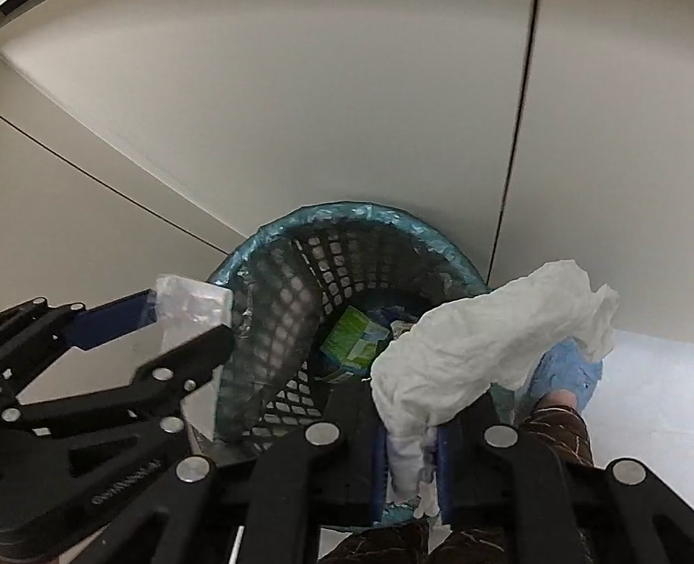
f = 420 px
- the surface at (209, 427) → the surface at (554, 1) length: 0.222 m
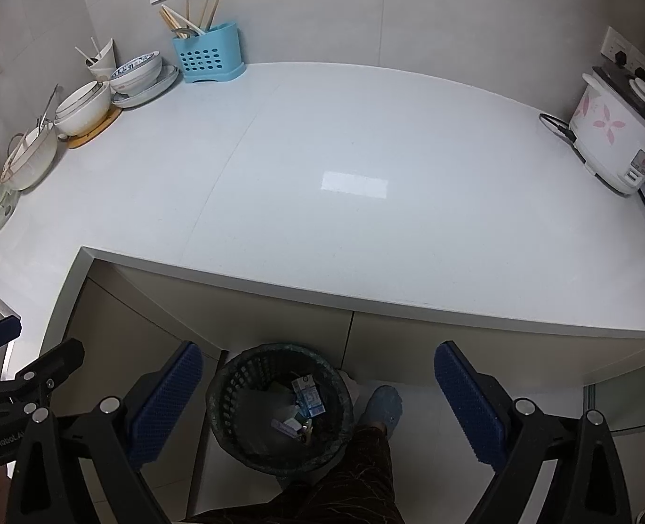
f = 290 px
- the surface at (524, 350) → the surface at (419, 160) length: 0.343 m
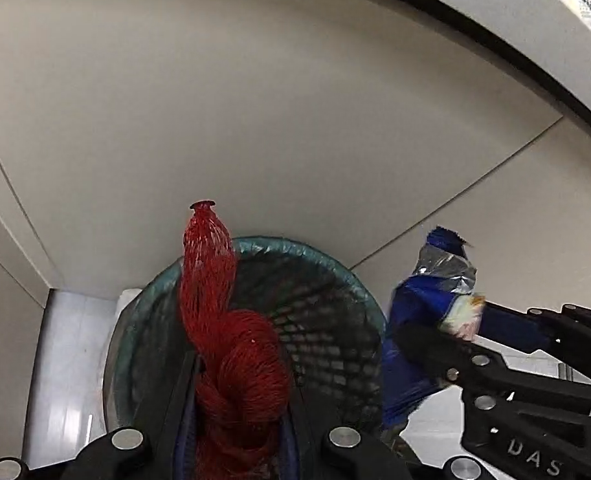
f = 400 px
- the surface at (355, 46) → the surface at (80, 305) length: 0.711 m
